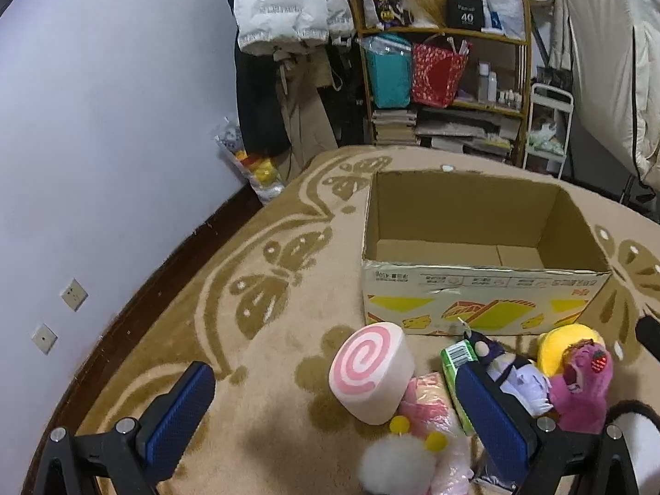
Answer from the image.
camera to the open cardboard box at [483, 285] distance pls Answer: I'd estimate 20.8 cm.
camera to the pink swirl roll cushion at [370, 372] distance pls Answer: I'd estimate 21.0 cm.
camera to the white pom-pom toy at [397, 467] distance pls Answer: I'd estimate 16.7 cm.
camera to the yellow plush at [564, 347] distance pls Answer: I'd estimate 20.3 cm.
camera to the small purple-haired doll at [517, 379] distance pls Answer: I'd estimate 18.0 cm.
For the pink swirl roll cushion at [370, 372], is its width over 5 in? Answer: nope
